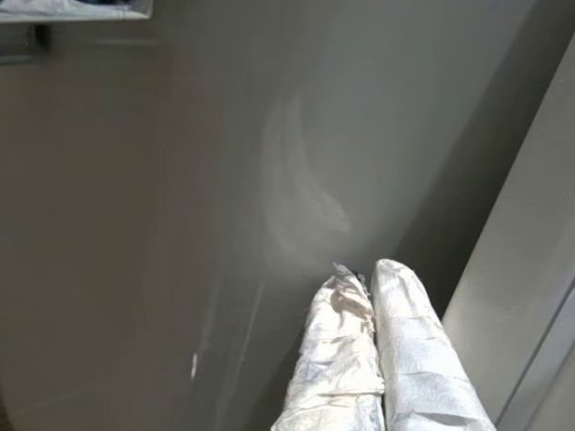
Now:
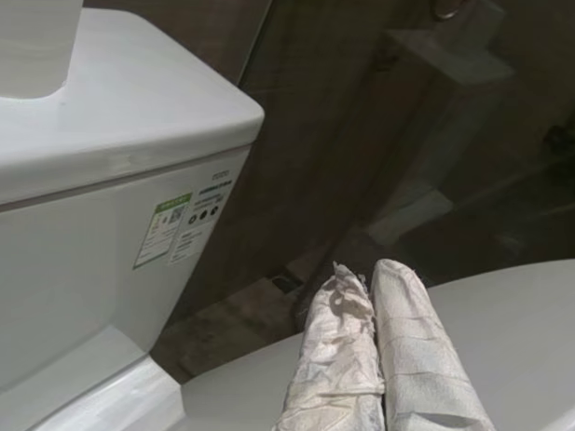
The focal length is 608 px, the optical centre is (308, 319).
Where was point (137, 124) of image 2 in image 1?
out of view
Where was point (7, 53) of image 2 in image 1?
out of view
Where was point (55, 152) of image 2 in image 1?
out of view
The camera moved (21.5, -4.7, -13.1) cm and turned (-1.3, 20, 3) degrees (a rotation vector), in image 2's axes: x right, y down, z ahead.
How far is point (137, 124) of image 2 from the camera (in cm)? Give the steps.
Same point in image 1: out of view, so can't triangulate
Depth by eye ≈ 37.8 cm
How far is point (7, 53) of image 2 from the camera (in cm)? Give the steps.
Same point in image 1: out of view, so can't triangulate
Depth by eye ≈ 32.3 cm
